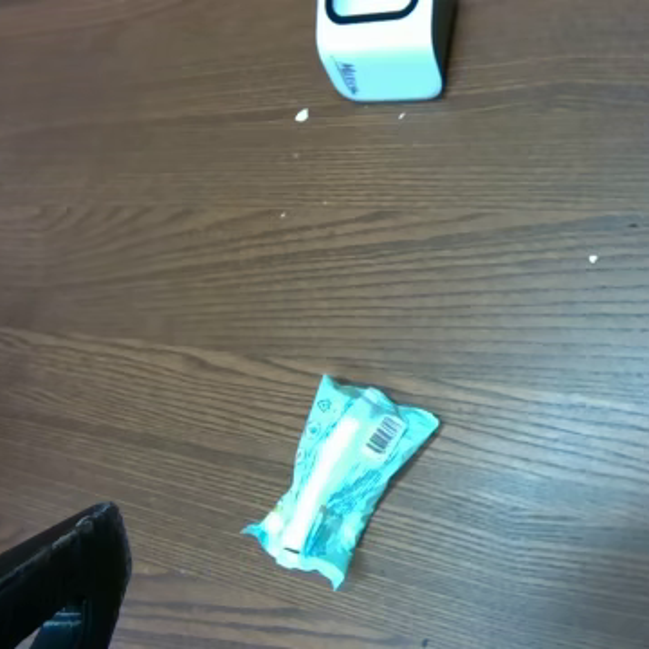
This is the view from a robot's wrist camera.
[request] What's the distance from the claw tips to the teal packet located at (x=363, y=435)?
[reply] 27.2 cm
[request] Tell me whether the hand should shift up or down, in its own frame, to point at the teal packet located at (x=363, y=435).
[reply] down
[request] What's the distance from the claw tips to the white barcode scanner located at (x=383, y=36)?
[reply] 38.9 cm
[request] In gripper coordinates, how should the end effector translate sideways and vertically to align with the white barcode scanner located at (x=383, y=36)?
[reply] left by 2.0 cm, up by 8.3 cm
